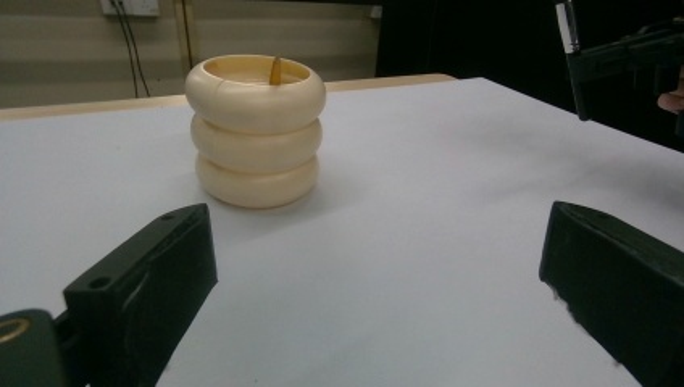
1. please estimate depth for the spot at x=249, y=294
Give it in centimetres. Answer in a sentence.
Relative to the camera, the spot at x=249, y=294 sits at a depth of 21 centimetres.
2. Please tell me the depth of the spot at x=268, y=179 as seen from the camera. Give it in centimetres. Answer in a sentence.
The spot at x=268, y=179 has a depth from the camera of 26 centimetres.
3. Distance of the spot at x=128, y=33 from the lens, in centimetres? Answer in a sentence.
Relative to the camera, the spot at x=128, y=33 sits at a depth of 123 centimetres.
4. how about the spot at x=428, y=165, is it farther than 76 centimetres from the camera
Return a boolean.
False
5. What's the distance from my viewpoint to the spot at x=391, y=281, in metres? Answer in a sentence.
Seen from the camera, the spot at x=391, y=281 lies at a depth of 0.23 metres.
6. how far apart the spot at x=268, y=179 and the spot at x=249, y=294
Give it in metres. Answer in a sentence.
The distance separating the spot at x=268, y=179 and the spot at x=249, y=294 is roughly 0.09 metres.
